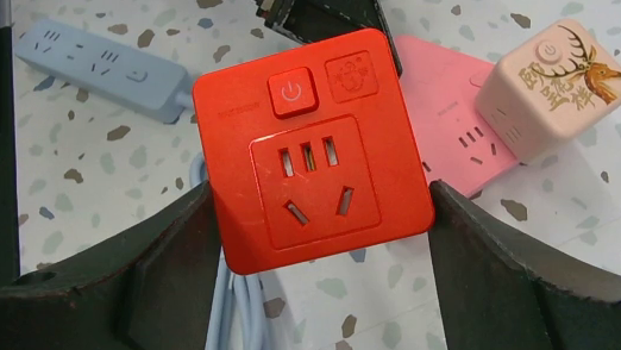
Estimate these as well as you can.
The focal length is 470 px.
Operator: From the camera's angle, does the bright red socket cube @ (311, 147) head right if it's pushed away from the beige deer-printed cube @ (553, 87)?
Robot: no
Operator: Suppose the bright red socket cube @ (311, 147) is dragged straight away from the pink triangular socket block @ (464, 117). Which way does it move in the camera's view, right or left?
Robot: left
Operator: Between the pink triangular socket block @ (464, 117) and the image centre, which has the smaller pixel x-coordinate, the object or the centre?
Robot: the centre
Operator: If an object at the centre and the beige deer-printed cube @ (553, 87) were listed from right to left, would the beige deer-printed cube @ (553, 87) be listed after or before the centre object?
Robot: before
